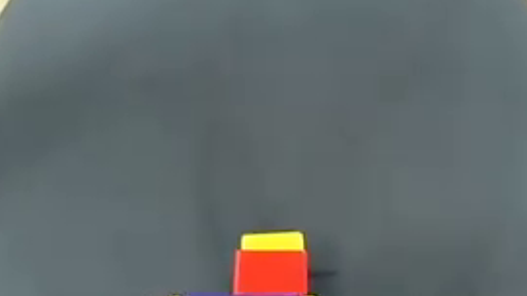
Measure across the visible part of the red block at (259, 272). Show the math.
True span ≈ 2.9 cm
Edge pixels: (234, 272), (306, 272)
Span in the image = 306 - 234 = 72 px
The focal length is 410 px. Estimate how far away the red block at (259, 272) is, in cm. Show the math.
Depth = focal length · true span / span in the image = 410 · 2.9 / 72 = 16.5 cm
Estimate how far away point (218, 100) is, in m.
0.346
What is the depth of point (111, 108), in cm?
35.0
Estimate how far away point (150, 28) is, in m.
0.396
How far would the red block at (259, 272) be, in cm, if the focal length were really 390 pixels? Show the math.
Depth = focal length · true span / span in the image = 390 · 2.9 / 72 = 15.7 cm
